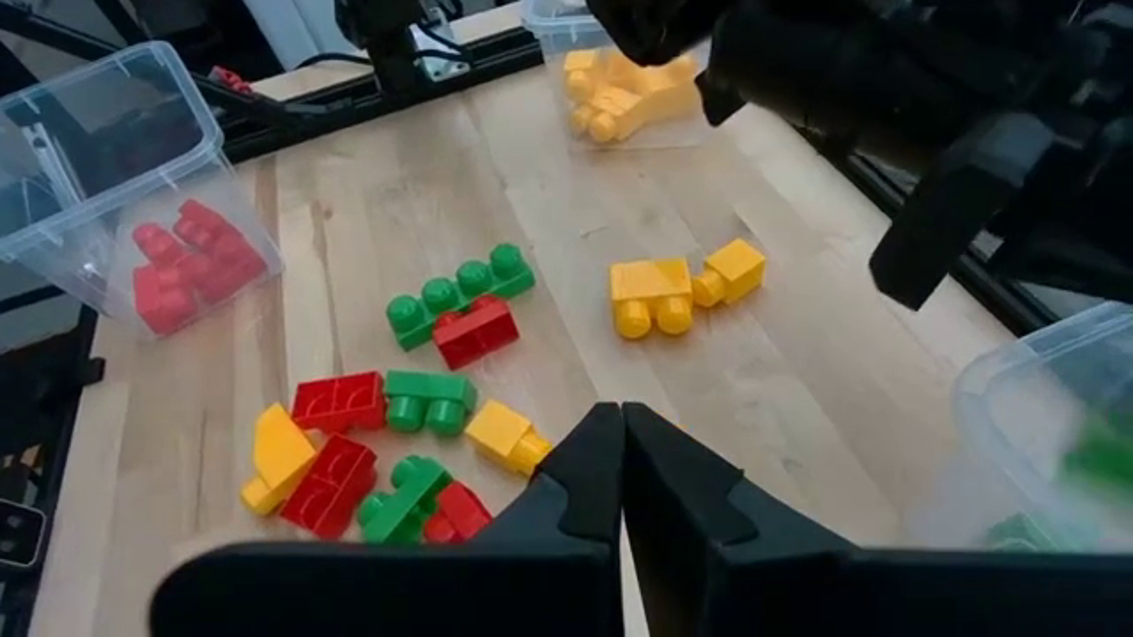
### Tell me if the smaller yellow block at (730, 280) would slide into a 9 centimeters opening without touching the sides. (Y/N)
Y

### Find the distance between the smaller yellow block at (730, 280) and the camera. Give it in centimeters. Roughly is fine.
around 44 centimeters

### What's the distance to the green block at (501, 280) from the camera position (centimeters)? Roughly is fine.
around 49 centimeters

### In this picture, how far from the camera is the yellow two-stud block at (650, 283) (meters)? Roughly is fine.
around 0.45 meters

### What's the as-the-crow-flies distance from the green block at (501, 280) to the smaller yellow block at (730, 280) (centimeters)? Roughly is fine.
around 19 centimeters

